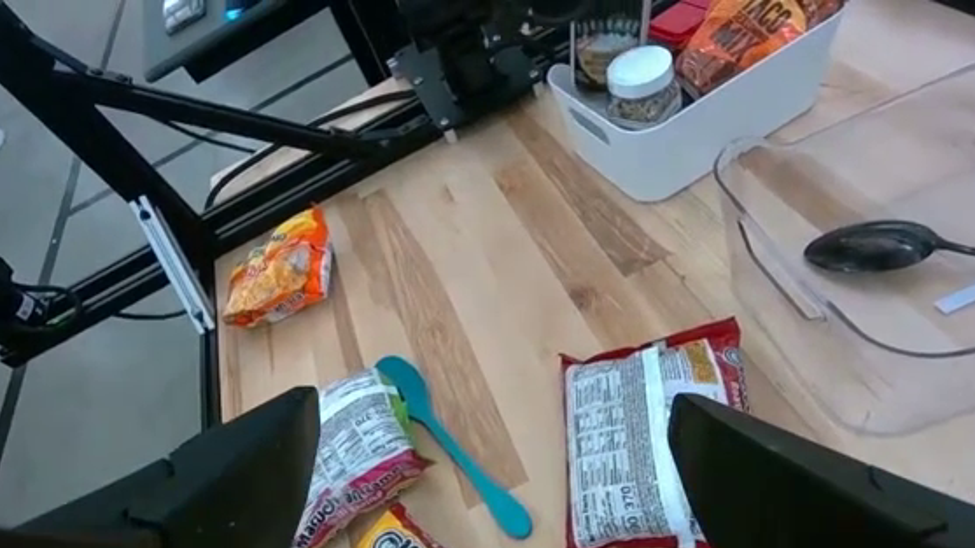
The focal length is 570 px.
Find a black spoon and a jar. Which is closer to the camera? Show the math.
Black spoon: at (874, 245), depth ≈ 36.6 cm
Jar: at (645, 93), depth ≈ 40.6 cm
Compare the depths: 36.6 < 40.6
Closer: black spoon
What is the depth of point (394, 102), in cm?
71.7
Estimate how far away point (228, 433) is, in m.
0.082
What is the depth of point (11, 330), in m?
0.652
